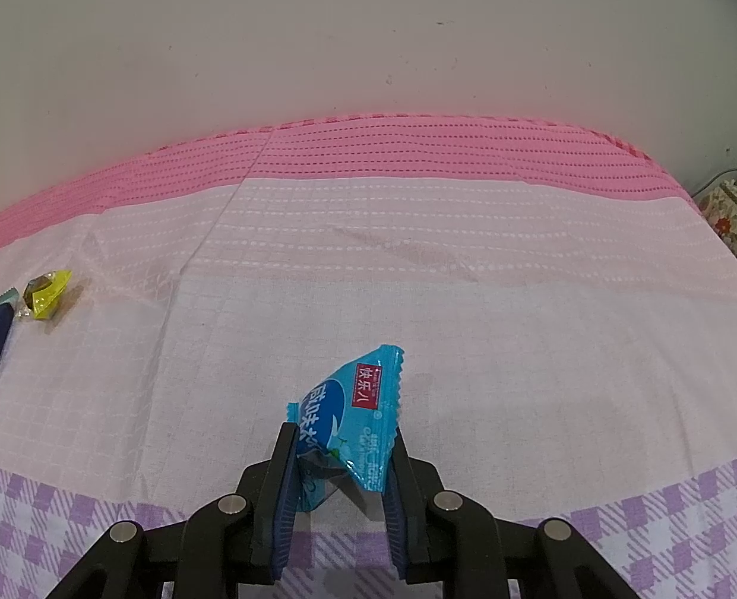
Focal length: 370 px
What is the distance between the point near (352, 413) and the checked tablecloth near (462, 306), measured point to point? Roughly is fine. Spell it out.
Ten centimetres.
camera to the checked tablecloth near (462, 306) distance pls
Roughly is fine. Spell it out.
Seventeen centimetres.
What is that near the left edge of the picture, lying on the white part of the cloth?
It's a small item in a shiny yellow and dark wrapper, which looks like a wrapped candy.
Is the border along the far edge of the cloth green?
No, it's pink.
From the camera, how far is the point near (352, 413)? Roughly is fine. Spell it out.
Nine centimetres.
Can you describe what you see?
My black gripper is holding a small blue packet over a white cloth with pink and purple checked bands, with a yellow-wrapped item off to the left and a plain wall behind.
What's the distance to the spot at pixel (294, 241) from the camera position? Roughly is fine. Spell it out.
Twenty-one centimetres.
